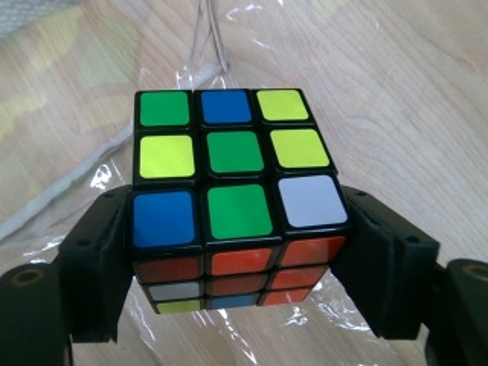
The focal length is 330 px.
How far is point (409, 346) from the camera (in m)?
0.207
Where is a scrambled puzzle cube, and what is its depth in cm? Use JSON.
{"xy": [234, 195], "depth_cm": 8.7}
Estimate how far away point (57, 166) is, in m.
0.220
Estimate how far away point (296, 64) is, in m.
0.218
